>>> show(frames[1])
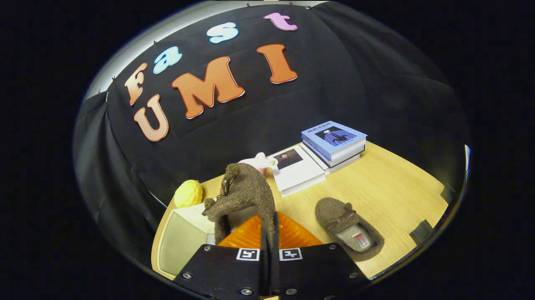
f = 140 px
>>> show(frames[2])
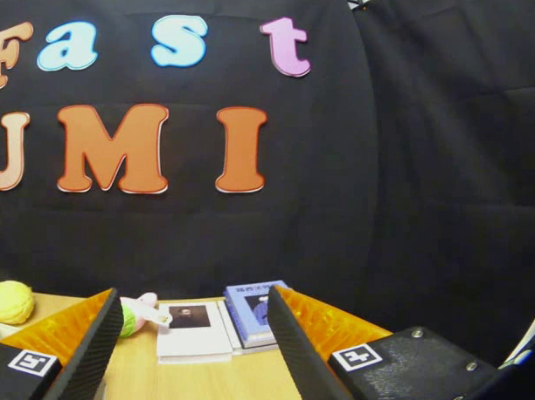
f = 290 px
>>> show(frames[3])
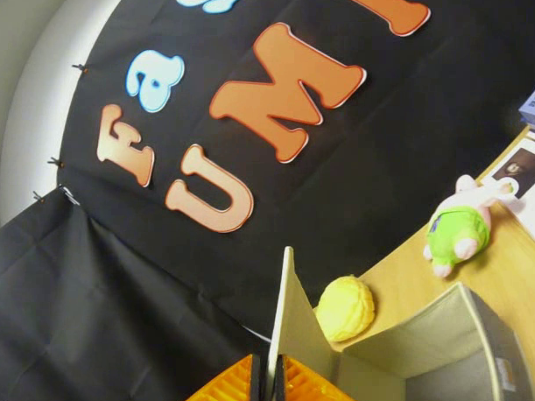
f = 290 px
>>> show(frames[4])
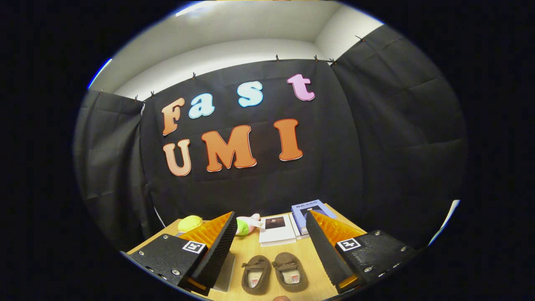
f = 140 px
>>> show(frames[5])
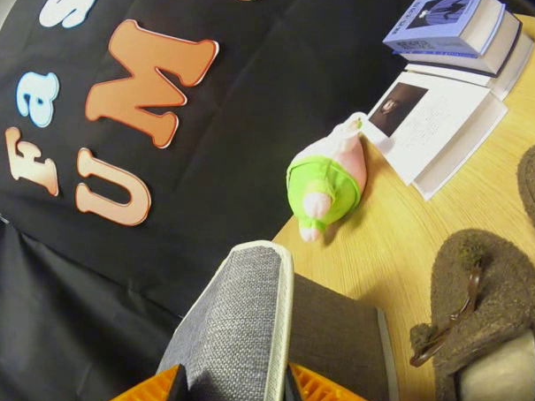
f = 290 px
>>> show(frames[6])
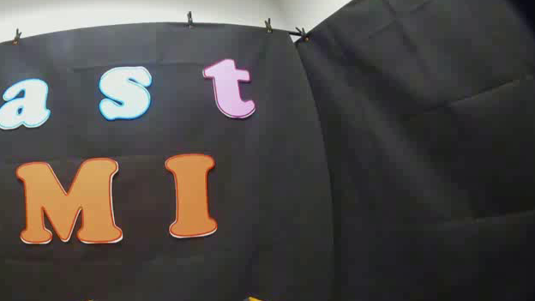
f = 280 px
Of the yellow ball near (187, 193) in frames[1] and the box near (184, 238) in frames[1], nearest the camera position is the box.
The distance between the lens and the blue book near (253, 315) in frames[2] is 59.1 centimeters.
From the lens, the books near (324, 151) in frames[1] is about 42.5 centimeters away.
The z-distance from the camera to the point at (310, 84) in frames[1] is 67.7 centimeters.
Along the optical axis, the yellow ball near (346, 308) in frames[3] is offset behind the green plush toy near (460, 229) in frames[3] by 18.9 centimeters.
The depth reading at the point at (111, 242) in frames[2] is 80.9 centimeters.
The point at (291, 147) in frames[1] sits 65.4 centimeters from the camera.
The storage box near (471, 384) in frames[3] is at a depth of 22.7 centimeters.
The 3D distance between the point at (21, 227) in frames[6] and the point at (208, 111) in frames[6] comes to 81.7 centimeters.
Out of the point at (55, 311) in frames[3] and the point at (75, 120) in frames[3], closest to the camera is the point at (55, 311) in frames[3].
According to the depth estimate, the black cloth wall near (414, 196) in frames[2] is 94.8 centimeters from the camera.
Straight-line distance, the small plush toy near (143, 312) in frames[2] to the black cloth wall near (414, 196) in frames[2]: 94.1 centimeters.
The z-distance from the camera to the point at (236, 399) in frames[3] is 8.6 centimeters.
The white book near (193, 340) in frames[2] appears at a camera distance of 56.2 centimeters.
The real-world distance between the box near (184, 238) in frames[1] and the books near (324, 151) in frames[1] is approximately 53.1 centimeters.
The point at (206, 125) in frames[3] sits 83.3 centimeters from the camera.
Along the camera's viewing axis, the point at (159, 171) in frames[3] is 97.1 centimeters out.
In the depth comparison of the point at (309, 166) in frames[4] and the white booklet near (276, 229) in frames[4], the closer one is the white booklet near (276, 229) in frames[4].
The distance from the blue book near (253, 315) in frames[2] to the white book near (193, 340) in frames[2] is 15.3 centimeters.
